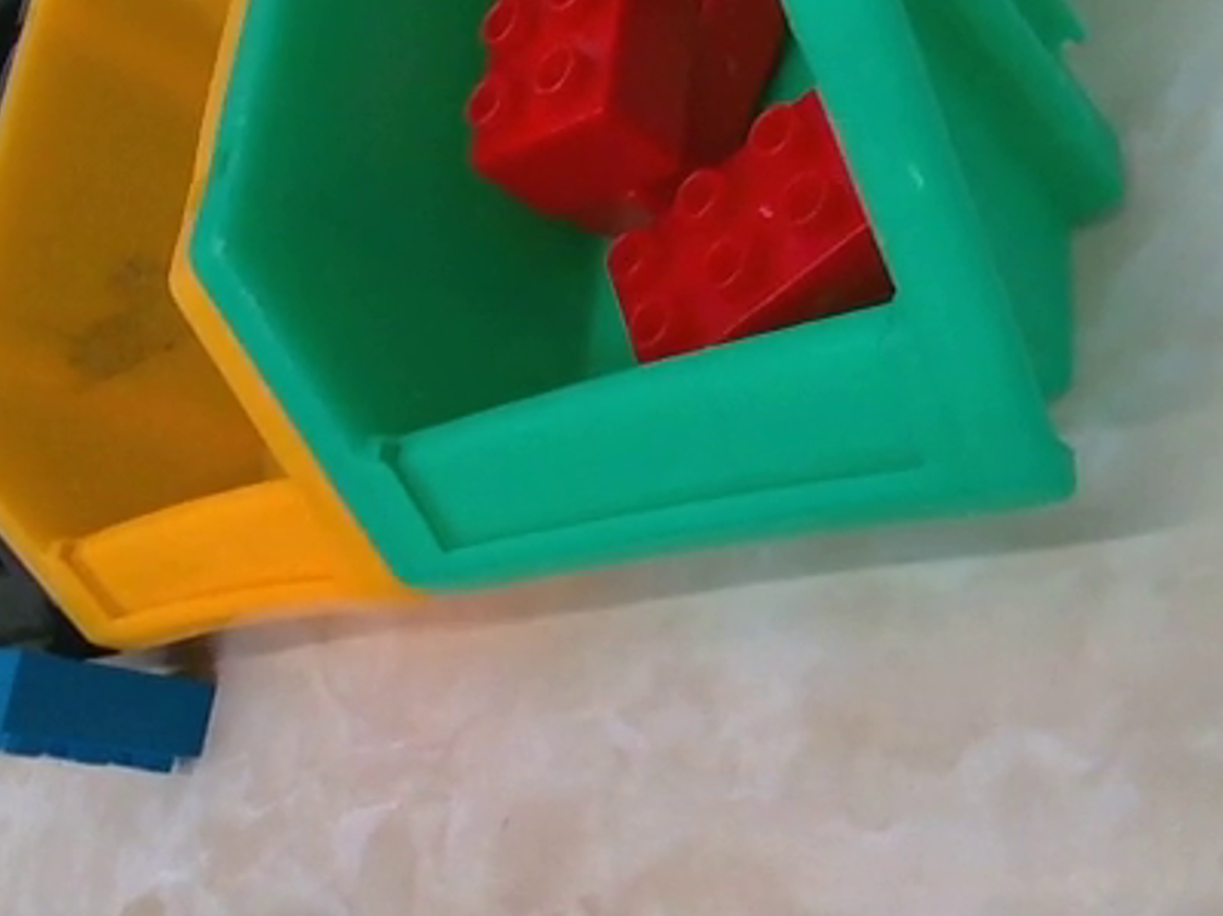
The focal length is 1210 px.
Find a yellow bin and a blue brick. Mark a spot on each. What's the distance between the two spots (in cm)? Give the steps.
Yellow bin: pixel (78, 412), depth ≈ 27.9 cm
Blue brick: pixel (29, 703), depth ≈ 27.4 cm
Gap in the image plane ≈ 6.8 cm
Depth gap = 27.9 − 27.4 = 0.5 cm
Total distance = √(gap in the image plane² + depth gap²) = √(6.8² + 0.5²) = 6.8 cm
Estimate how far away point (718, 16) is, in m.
0.207
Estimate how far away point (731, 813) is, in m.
0.194
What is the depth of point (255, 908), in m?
0.271
